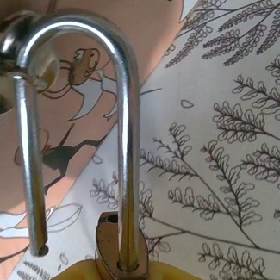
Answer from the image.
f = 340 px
How far off is the brass padlock at <119, 270> from whoever took this picture (inches)? Tell me briefly.
=> I'd say 3.0 inches.
Distance of point <40, 215> relative to point <219, 210> (inches)? Tell me briefly.
=> Somewhere around 2.0 inches.
Point <208, 71>: less than 3 inches from camera? Yes or no?
=> no
